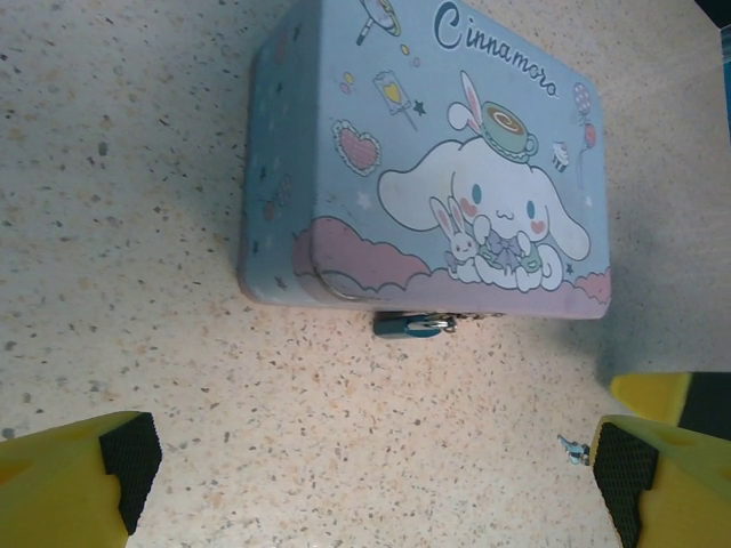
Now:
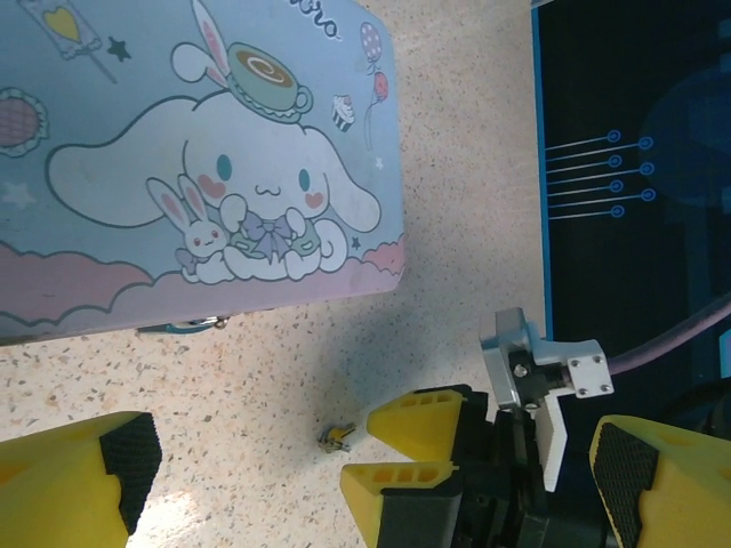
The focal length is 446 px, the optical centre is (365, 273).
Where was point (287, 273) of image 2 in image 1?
[517, 284]
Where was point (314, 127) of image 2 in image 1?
[539, 167]
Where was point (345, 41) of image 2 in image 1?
[562, 98]
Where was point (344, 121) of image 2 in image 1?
[561, 163]
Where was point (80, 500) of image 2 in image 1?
on the gripper
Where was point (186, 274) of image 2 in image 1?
[450, 272]
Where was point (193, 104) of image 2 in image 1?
[459, 146]
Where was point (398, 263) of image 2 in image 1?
[604, 293]
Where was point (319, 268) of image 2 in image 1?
[540, 285]
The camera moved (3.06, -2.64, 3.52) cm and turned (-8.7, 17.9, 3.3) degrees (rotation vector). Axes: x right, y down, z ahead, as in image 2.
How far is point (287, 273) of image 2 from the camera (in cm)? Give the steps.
Match in image 1: (517, 284)
Lens distortion: small
Without the rotation = (517, 284) rotated by (8.7, -17.9, -3.3) degrees = (371, 212)
Parallax in x = 371 - 287 = 84 px
Pixels from centre = 371 - 365 = 6 px
Depth = (focal length · move right - pixels from centre · move ahead) / parallax = (446 · 3.06 - 6 · 3.52) / 84 = (1364.76 - 21.12) / 84 = 1343.64 / 84 = 16.0 cm
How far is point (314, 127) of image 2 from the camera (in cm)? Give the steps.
Match in image 1: (539, 167)
Lens distortion: small
Without the rotation = (539, 167) rotated by (8.7, -17.9, -3.3) degrees = (388, 96)
Parallax in x = 388 - 314 = 74 px
Pixels from centre = 388 - 365 = 23 px
Depth = (focal length · move right - pixels from centre · move ahead) / parallax = (446 · 3.06 - 23 · 3.52) / 74 = (1364.76 - 80.96) / 74 = 1283.8 / 74 = 17.3 cm
